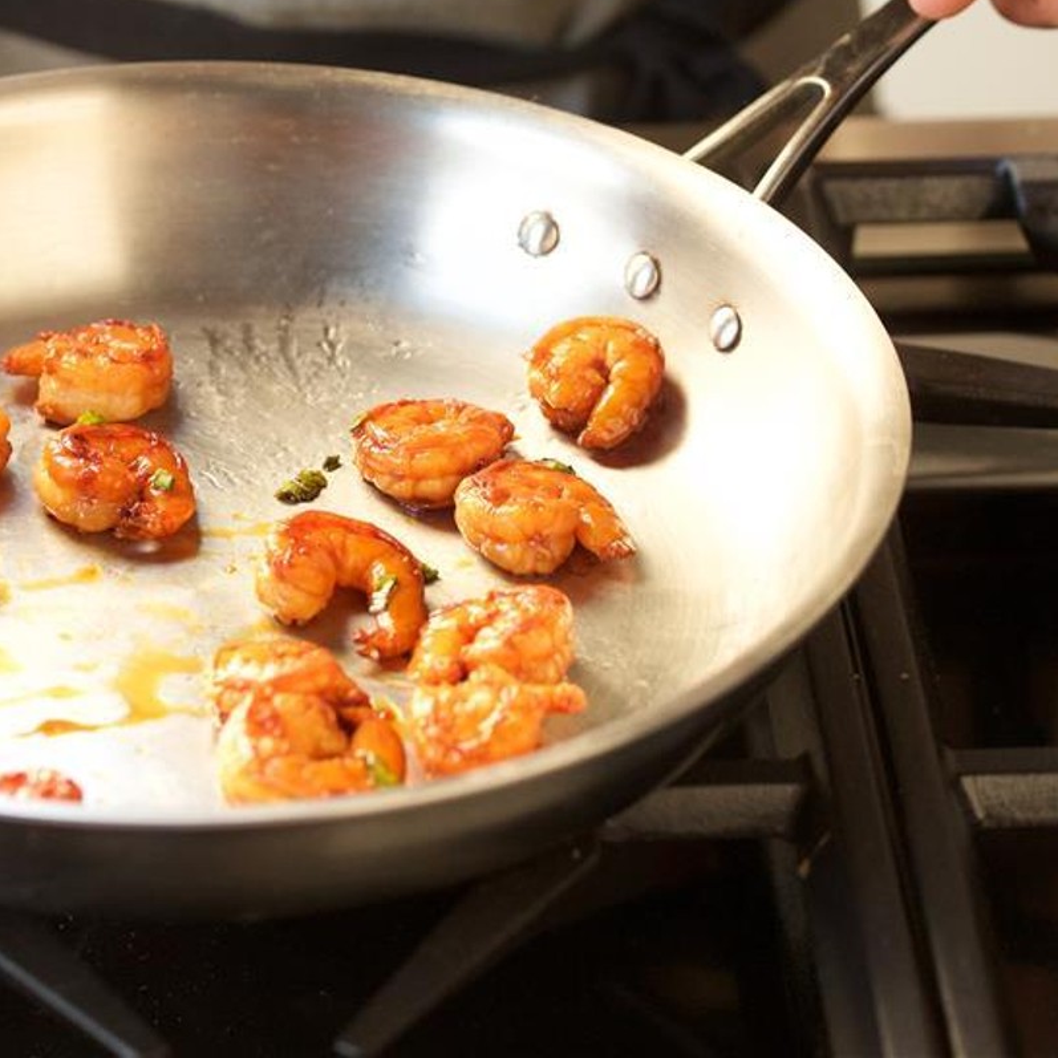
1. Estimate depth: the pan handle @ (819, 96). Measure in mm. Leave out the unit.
786
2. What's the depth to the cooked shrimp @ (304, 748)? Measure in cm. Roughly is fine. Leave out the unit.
65
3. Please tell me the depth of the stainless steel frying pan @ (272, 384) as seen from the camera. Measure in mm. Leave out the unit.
792
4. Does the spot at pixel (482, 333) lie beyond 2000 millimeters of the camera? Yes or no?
no
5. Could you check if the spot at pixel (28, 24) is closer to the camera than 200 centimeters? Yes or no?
yes
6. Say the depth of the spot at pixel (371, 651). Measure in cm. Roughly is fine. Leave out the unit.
71
